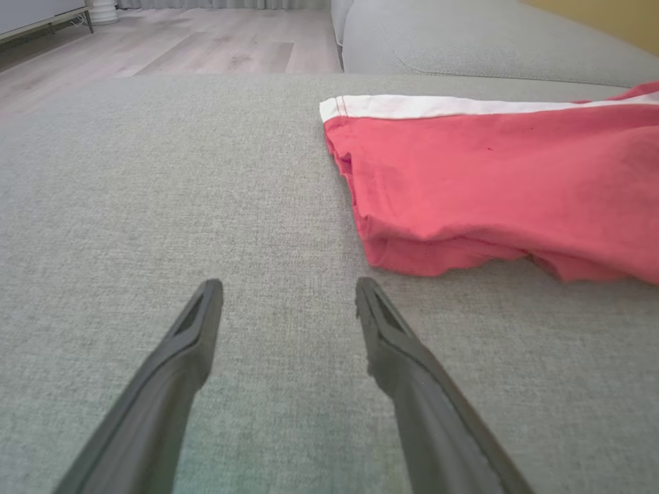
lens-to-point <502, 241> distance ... 6 in
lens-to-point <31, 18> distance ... 65 in
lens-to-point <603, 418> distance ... 5 in
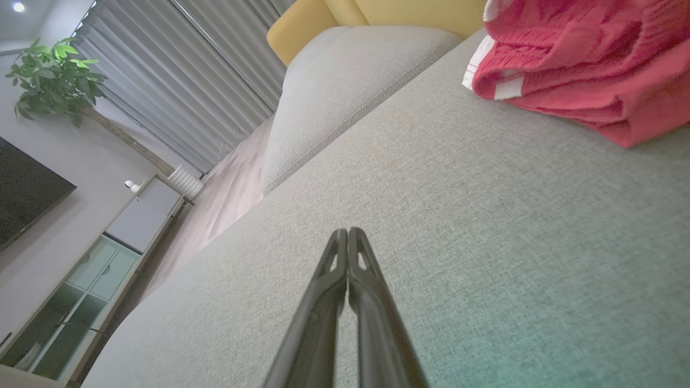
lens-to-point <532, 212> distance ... 5 in
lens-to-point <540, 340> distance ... 4 in
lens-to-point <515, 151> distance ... 7 in
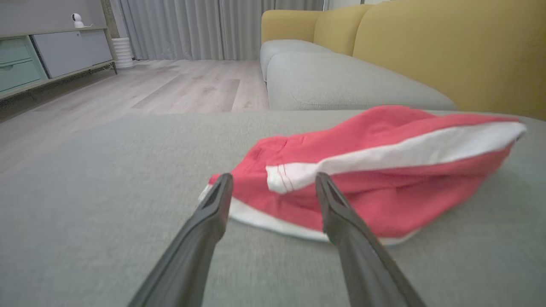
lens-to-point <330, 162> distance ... 7 in
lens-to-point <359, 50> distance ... 55 in
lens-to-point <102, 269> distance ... 6 in
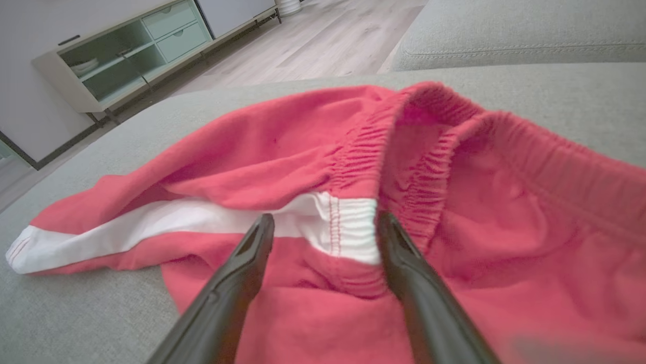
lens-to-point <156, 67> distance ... 70 in
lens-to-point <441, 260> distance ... 4 in
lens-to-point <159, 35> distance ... 69 in
